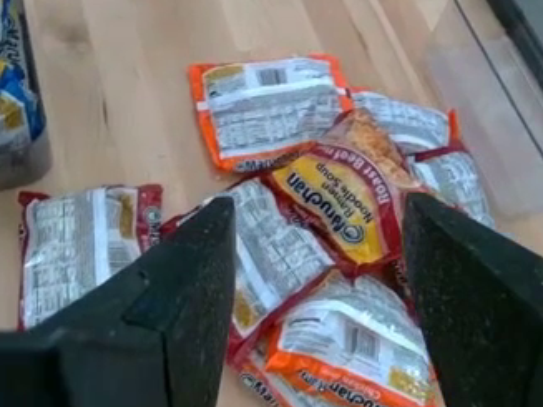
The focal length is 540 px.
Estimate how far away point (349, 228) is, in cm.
43.5
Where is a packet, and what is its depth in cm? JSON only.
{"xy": [271, 102], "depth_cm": 50.7}
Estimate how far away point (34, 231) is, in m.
0.42
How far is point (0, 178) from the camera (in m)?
0.43
